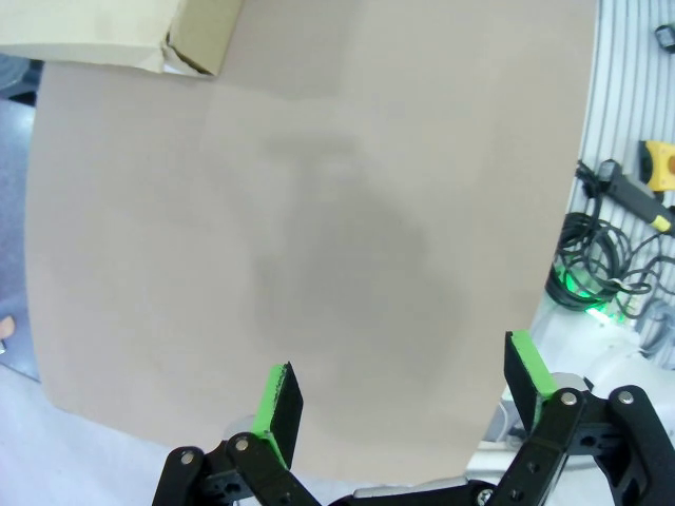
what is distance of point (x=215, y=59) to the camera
28.7 centimetres.
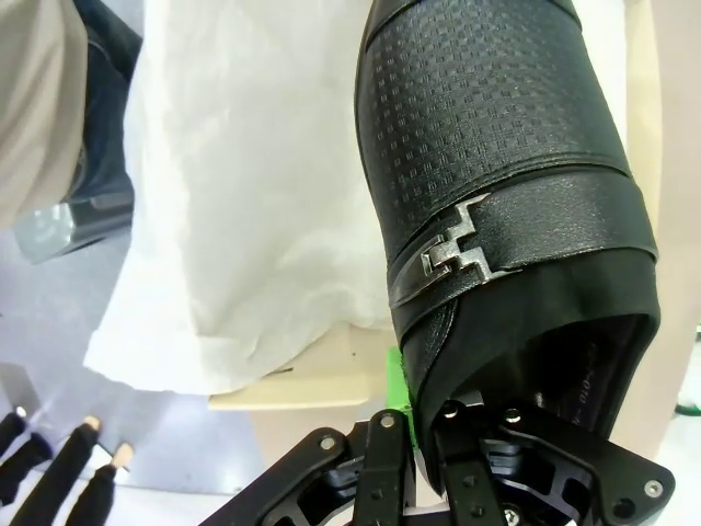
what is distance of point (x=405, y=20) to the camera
11.6 centimetres.
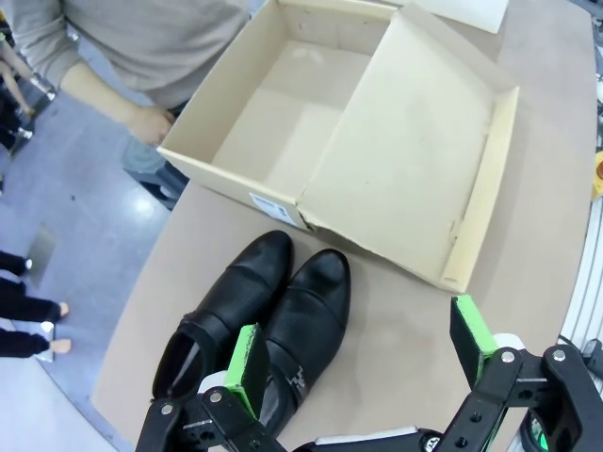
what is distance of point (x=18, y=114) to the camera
235.9 centimetres.
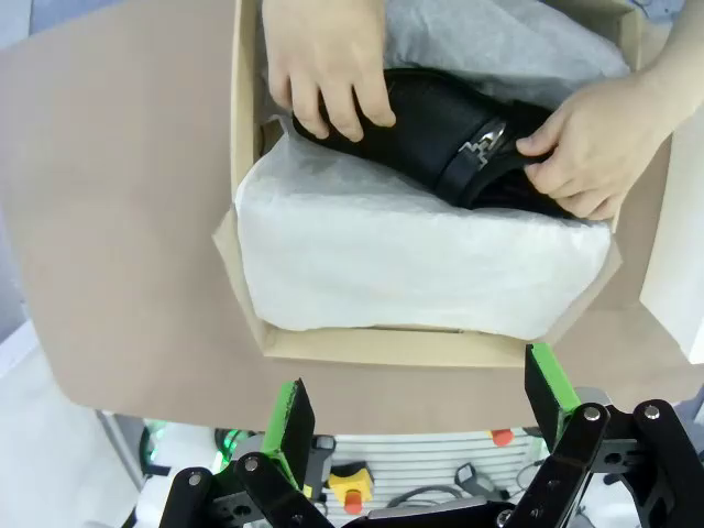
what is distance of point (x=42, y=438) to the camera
117.7 centimetres.
